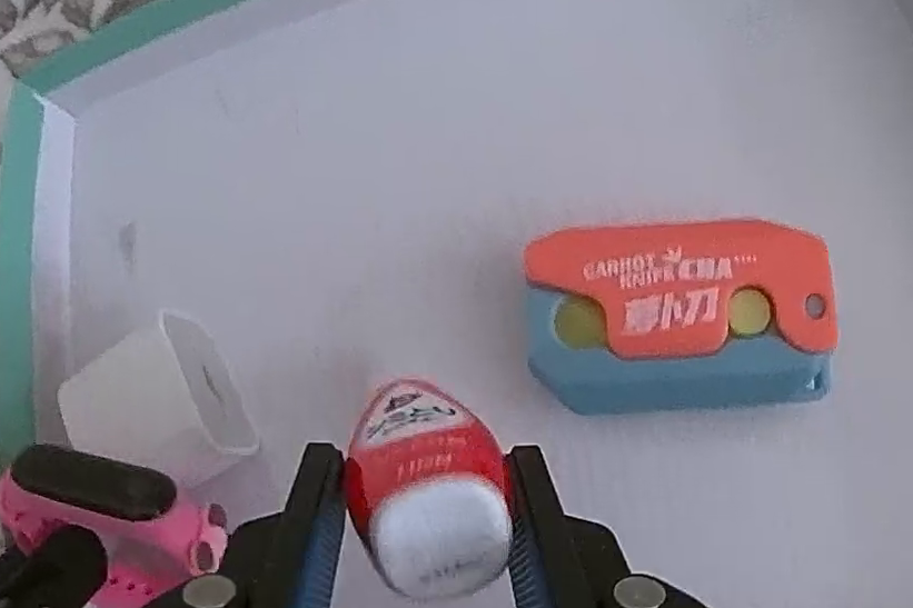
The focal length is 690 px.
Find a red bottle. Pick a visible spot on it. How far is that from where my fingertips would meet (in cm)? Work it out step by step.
Where the fingertips would meet: at (420, 473), depth ≈ 12.9 cm
Red bottle: at (429, 508), depth ≈ 10.2 cm
Forward = object depth - fingertip depth = 10.2 - 12.9 = -2.7 cm
Right of the fingertips ≈ 0.1 cm
Down from the fingertips ≈ -0.2 cm
Straight-line distance = √(forward² + right² + down²) = √((-2.7)² + 0.1² + (-0.2)²) = 2.7 cm
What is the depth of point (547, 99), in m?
0.179
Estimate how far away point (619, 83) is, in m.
0.175
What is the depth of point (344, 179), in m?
0.190
